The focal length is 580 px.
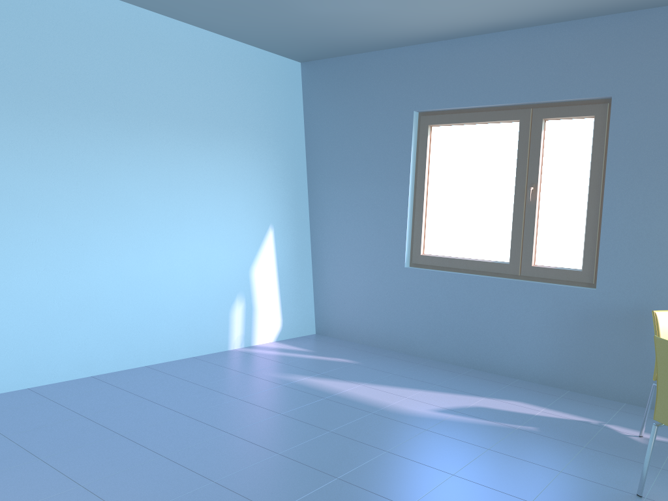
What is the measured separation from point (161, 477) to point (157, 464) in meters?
0.13

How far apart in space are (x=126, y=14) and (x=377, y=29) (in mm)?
1771

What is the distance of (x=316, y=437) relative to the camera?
2939 mm

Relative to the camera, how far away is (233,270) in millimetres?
4609

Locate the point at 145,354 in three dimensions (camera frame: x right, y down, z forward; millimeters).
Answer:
(-1315, 727, 4042)

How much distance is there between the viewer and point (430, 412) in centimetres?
339

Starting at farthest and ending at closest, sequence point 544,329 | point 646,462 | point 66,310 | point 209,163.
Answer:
point 209,163 > point 544,329 > point 66,310 > point 646,462

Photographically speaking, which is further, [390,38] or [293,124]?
[293,124]

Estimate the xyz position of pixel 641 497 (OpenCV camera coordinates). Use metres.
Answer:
(1.31, 1.05, 2.47)

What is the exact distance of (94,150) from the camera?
373 centimetres

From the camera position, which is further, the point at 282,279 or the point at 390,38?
the point at 282,279

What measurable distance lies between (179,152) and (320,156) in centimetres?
144

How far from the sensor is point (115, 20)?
153 inches

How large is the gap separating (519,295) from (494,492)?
1.96 metres

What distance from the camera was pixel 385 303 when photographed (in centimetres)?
487

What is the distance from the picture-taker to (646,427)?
10.9ft

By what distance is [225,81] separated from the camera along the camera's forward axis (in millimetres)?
4639

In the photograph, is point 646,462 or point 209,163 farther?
point 209,163

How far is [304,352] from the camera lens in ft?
15.2

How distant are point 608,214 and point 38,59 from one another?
146 inches

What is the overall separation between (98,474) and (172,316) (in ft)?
5.96

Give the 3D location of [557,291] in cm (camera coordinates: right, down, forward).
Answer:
(154, 28, 399)

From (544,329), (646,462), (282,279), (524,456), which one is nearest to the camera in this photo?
(646,462)
